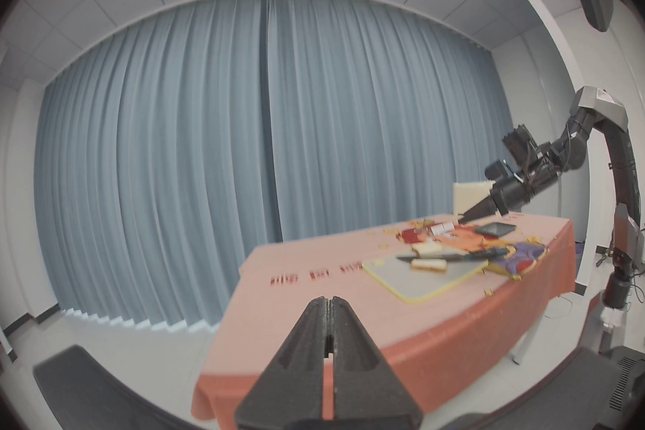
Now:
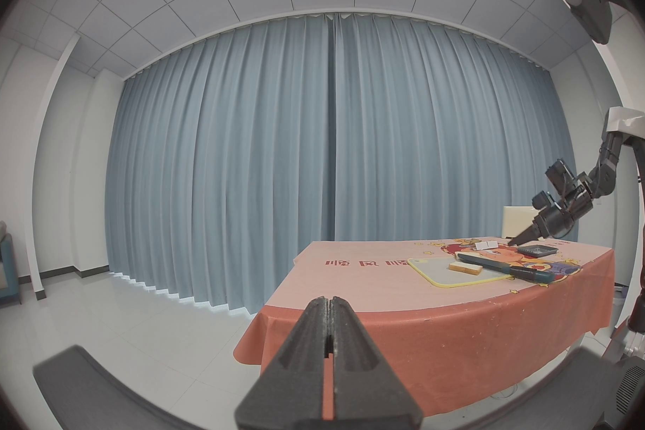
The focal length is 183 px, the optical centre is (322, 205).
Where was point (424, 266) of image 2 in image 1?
[383, 269]
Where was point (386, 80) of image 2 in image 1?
[324, 59]
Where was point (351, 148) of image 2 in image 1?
[288, 135]
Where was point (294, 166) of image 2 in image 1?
[227, 162]
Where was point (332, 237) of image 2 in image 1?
[278, 234]
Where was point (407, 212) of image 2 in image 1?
[354, 196]
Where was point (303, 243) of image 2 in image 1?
[249, 246]
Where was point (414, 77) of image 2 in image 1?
[353, 56]
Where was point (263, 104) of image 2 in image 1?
[188, 94]
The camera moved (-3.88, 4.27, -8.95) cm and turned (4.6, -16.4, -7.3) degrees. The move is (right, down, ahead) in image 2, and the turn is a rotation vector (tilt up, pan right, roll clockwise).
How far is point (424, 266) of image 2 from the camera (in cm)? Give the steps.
Same point in image 1: (383, 269)
Lens distortion: too large to triangulate
Depth by eye: about 41.5 cm
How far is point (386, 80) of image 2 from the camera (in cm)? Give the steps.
Same point in image 1: (324, 59)
Lens distortion: too large to triangulate
Depth by eye: about 124.6 cm
